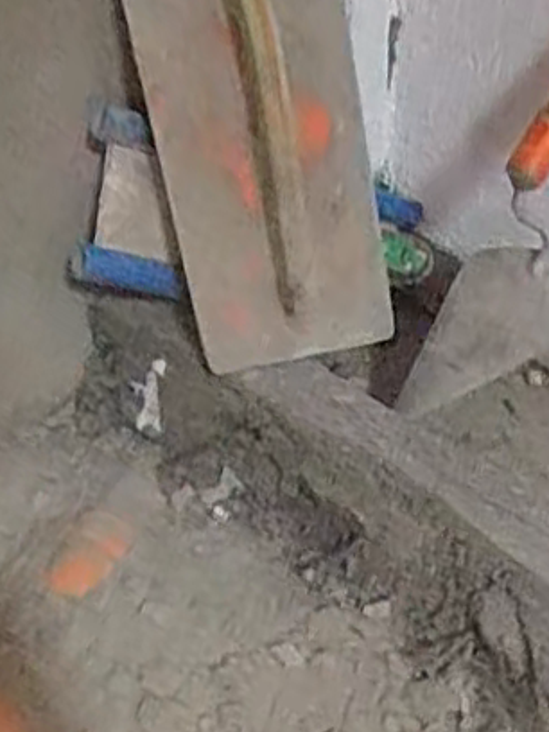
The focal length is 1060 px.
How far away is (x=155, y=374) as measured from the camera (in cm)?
79.4

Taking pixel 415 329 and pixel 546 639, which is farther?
pixel 415 329

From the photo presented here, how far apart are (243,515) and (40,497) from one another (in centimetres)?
14.9

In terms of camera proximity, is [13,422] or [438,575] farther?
[13,422]

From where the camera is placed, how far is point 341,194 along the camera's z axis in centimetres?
77.2

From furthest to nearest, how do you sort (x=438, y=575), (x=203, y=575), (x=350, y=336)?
(x=350, y=336), (x=203, y=575), (x=438, y=575)

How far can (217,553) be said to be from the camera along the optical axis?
715 millimetres

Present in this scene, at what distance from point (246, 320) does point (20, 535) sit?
218 millimetres

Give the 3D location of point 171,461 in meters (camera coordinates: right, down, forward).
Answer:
(-0.076, 0.071, 0.775)

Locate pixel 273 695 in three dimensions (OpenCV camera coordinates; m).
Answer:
(-0.001, 0.196, 0.615)

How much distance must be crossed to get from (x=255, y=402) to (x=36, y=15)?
0.288 meters

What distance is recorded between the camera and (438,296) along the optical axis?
894 millimetres

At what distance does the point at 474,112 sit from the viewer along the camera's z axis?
0.874 metres

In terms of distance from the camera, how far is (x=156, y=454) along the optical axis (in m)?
0.788

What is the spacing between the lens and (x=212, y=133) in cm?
72.3

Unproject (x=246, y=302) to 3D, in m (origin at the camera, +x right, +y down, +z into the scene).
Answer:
(-0.019, -0.044, 0.742)

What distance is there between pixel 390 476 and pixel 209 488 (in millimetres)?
154

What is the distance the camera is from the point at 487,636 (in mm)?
600

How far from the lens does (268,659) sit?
2.093 feet

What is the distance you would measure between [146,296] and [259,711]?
329 mm

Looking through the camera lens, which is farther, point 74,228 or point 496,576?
point 74,228

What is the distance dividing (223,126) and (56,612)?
33.8 centimetres

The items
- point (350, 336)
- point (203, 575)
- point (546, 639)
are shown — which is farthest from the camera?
point (350, 336)
